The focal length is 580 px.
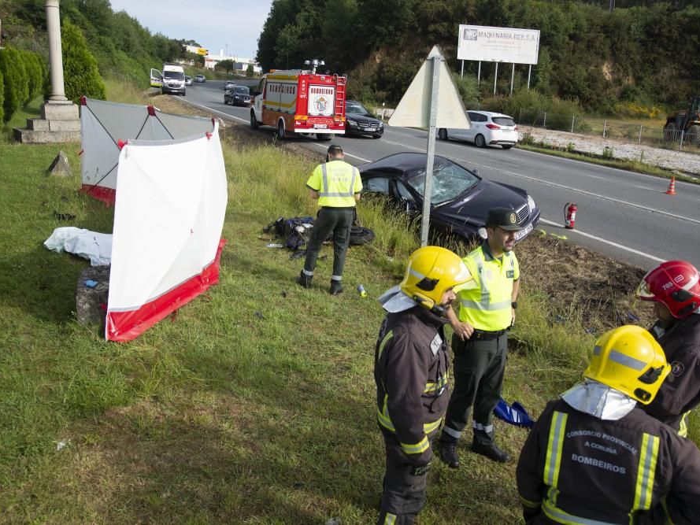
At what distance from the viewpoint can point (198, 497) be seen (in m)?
3.39

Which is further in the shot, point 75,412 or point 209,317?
point 209,317

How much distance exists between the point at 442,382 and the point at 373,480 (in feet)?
3.57

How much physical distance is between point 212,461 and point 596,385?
99.9 inches

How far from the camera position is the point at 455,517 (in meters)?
3.33

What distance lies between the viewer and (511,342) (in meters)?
5.81

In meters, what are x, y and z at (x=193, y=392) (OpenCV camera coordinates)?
(-1.18, 0.98, 4.46)

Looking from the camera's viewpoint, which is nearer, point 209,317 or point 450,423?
point 450,423

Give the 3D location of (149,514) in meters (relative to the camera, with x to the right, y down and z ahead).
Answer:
(-1.10, 1.38, 3.25)

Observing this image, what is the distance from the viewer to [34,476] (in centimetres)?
346

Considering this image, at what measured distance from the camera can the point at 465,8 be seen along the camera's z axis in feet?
188

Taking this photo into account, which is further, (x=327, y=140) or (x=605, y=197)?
(x=327, y=140)

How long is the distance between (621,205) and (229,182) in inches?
335

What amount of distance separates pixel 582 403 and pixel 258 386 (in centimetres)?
301

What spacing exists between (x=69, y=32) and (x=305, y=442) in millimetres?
20404

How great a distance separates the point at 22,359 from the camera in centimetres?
465

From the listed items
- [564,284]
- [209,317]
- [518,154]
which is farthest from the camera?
[518,154]

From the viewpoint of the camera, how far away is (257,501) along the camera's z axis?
11.1 ft

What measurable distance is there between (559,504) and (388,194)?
25.0 feet

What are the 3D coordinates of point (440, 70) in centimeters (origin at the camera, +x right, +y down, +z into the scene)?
(84, -178, 540)

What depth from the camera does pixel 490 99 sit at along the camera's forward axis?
41566mm

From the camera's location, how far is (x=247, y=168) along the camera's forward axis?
13315 millimetres

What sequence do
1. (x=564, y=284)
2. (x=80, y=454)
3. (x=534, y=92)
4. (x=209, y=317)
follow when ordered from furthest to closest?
(x=534, y=92), (x=564, y=284), (x=209, y=317), (x=80, y=454)
